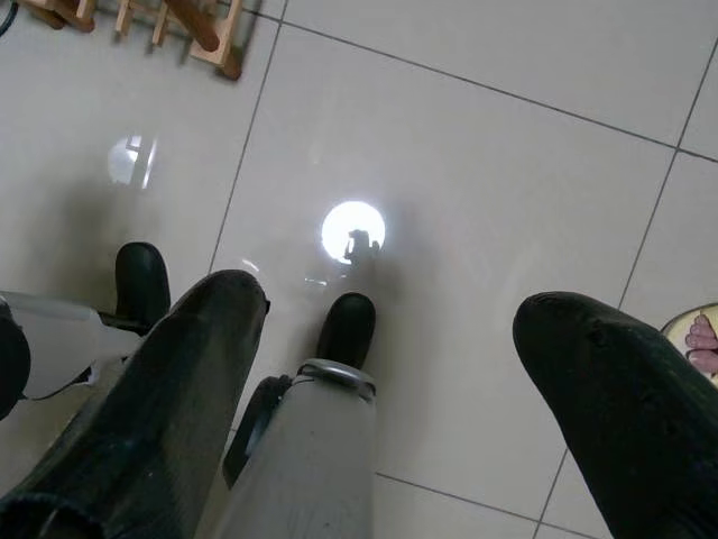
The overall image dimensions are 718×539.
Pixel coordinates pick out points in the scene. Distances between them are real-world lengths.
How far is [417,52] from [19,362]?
0.564m

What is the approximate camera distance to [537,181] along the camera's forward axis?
2.099ft

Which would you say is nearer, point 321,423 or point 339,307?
point 321,423

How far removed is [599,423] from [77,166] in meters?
0.712

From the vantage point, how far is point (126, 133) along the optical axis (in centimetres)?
61.9

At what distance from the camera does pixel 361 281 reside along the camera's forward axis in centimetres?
64.9

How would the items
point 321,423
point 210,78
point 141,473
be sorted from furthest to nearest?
point 210,78
point 321,423
point 141,473

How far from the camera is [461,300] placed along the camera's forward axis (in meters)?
0.648

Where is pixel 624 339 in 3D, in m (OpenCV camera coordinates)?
(0.040, 0.012, 0.068)

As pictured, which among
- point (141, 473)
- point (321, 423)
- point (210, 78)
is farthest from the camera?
point (210, 78)

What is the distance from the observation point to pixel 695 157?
64.5 centimetres

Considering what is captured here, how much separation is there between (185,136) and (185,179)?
5.8 cm

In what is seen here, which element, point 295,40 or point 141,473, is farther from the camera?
point 295,40

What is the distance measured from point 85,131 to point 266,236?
11.08 inches

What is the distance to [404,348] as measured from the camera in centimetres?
65.3

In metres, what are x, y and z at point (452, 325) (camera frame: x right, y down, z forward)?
(0.136, 0.090, 0.650)

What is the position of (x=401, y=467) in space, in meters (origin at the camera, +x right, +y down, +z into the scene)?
(0.063, 0.298, 0.656)

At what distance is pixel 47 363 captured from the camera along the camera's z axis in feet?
1.198

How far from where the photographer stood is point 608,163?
639 millimetres

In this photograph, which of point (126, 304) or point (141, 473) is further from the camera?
point (126, 304)

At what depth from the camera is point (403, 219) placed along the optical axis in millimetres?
641

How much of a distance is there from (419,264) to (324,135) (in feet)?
0.735

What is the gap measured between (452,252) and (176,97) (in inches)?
17.11
